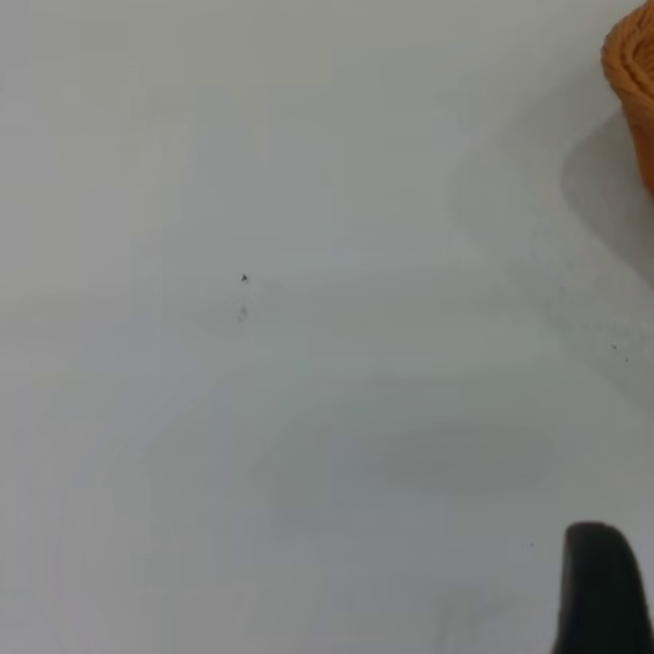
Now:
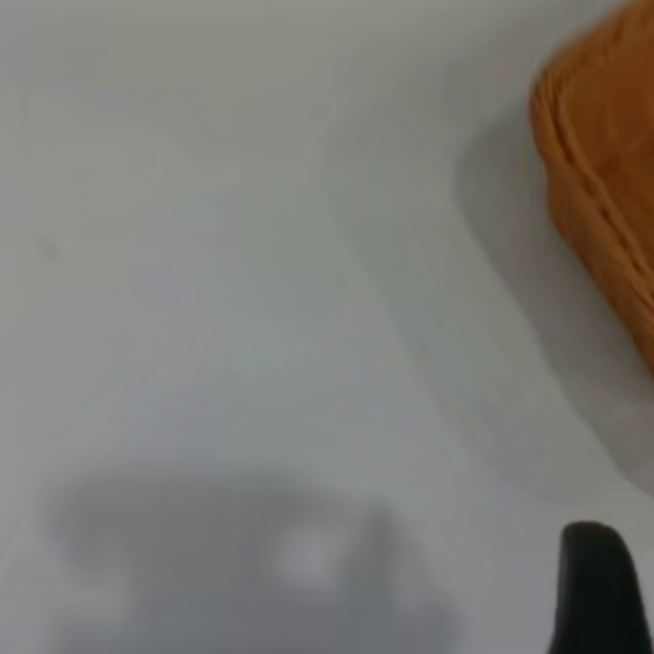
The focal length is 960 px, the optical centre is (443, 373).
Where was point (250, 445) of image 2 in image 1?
[421, 404]
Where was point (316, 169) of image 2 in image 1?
[447, 194]
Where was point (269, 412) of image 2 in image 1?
[433, 376]
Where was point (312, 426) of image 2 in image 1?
[471, 383]
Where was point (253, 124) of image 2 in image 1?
[394, 172]
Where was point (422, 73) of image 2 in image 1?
[521, 117]
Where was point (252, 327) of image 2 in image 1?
[410, 314]
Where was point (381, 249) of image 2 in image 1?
[508, 243]
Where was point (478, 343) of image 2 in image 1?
[605, 302]
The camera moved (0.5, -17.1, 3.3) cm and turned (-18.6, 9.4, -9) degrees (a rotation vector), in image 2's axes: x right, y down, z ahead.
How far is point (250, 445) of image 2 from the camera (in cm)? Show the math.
Same point in image 1: (421, 404)
Lens distortion: small
Corrected for the turn = (421, 404) rotated by (18.6, -9.4, 9) degrees = (277, 65)
Disparity in y = 65 − 445 = -380 px
Pixels from centre = 65 − 373 = -308 px
Depth = (focal length × move down − pixels from centre × move ahead) / disparity = (960 × (-17.1) − (-308) × 3.3) / (-380) = (-16416 − (-1016.4)) / (-380) = -15399.6 / (-380) = 40.5 cm
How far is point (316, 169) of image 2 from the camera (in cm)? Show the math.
Same point in image 1: (447, 194)
Lens distortion: small
Corrected for the turn = (447, 194) rotated by (18.6, -9.4, 9) degrees = (337, -176)
Disparity in y = -176 − 169 = -345 px
Pixels from centre = -176 − 373 = -549 px
Depth = (focal length × move down − pixels from centre × move ahead) / disparity = (960 × (-17.1) − (-549) × 3.3) / (-345) = (-16416 − (-1811.7)) / (-345) = -14604.3 / (-345) = 42.3 cm
